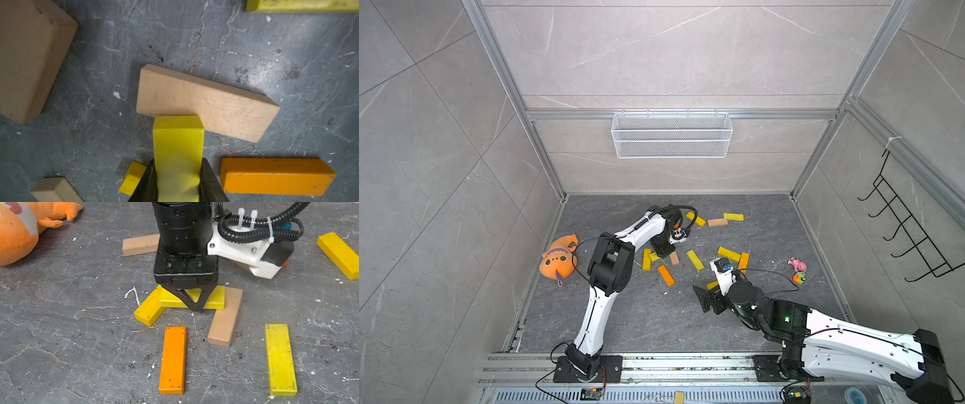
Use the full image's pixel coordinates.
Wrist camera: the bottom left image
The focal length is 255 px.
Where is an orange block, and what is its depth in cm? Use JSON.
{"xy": [173, 359], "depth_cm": 32.6}
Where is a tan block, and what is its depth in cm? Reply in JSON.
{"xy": [226, 317], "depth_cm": 35.3}
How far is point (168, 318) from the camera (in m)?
0.381
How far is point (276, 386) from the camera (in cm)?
29.5
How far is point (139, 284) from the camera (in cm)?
42.7
